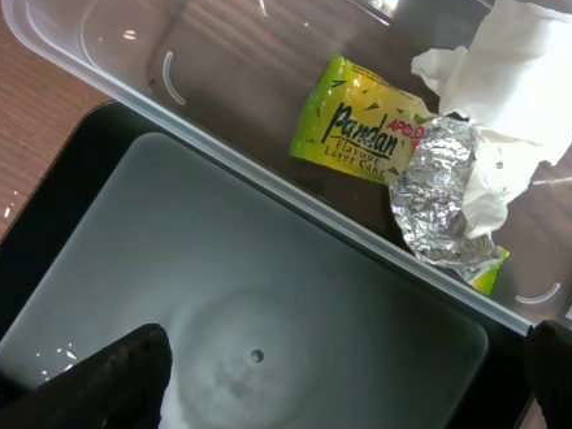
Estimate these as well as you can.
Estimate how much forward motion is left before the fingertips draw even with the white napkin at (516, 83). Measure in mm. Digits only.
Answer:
133
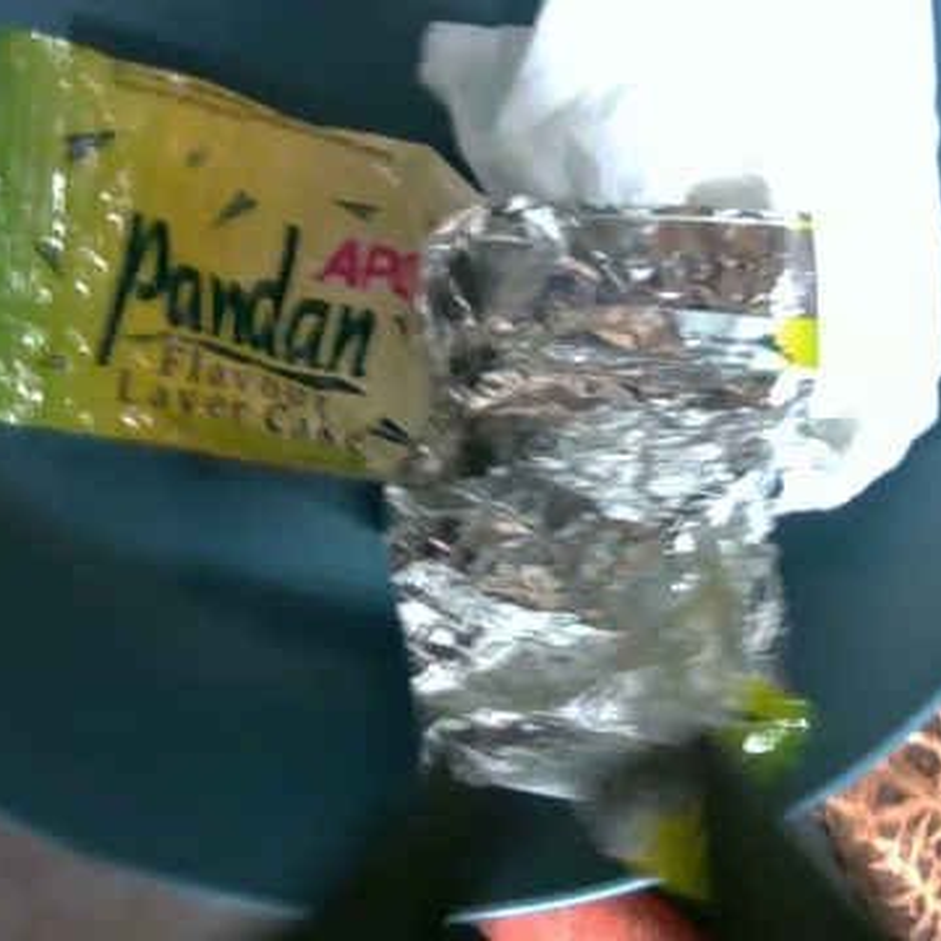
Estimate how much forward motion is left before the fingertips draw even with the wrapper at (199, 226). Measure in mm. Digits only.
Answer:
58
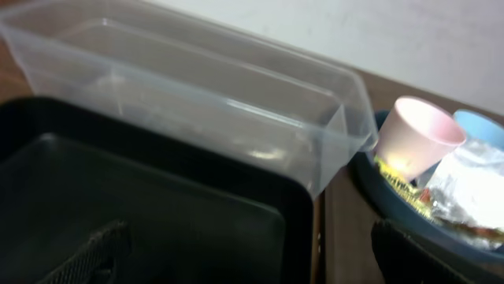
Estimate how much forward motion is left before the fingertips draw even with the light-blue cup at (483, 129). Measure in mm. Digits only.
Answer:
204
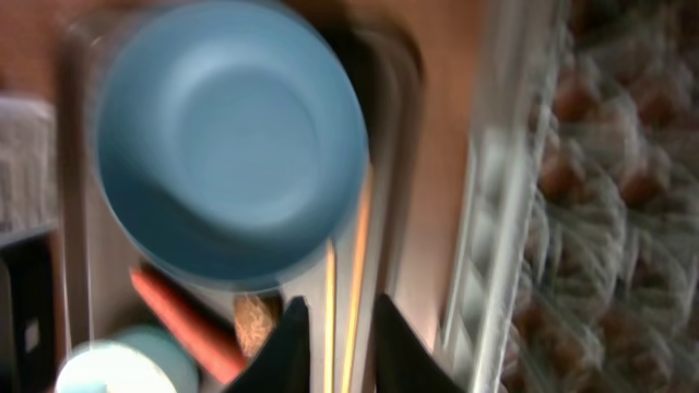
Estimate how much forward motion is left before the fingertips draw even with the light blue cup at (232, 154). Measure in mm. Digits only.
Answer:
208
